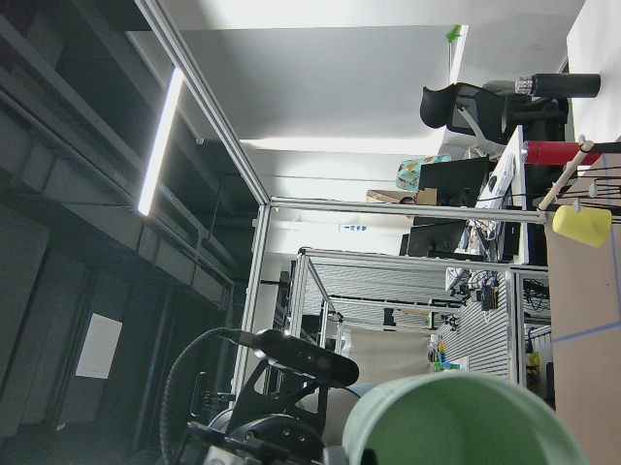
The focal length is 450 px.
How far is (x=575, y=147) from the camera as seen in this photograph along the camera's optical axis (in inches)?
48.74

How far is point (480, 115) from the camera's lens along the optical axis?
2947mm

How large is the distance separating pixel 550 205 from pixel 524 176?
1321mm

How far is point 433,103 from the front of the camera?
2973mm

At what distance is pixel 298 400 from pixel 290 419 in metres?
0.052

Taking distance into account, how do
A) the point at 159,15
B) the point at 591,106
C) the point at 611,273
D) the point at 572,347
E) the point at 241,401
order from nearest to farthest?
the point at 241,401
the point at 159,15
the point at 611,273
the point at 572,347
the point at 591,106

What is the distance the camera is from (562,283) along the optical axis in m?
1.262

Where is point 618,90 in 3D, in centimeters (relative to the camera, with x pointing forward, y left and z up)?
(121.5, -84.0, 38.4)

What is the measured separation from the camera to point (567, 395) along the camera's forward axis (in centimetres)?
118.2

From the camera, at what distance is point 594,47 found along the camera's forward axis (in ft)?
4.522

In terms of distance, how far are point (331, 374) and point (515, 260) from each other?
6.334ft

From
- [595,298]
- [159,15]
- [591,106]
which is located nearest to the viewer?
[159,15]

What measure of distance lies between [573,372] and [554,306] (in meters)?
0.217

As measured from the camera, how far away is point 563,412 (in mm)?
1204

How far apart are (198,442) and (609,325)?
3.357ft

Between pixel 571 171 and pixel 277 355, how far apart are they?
70.8 cm

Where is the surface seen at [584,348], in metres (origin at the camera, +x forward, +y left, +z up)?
(1.096, -0.673, -0.289)

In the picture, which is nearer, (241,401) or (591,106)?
(241,401)

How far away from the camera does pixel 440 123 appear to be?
3150 mm

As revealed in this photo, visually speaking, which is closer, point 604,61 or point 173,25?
point 173,25

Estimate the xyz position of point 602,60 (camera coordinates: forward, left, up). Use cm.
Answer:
(132.2, -86.5, 50.7)

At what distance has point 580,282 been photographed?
1141mm

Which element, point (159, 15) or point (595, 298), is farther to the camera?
point (595, 298)
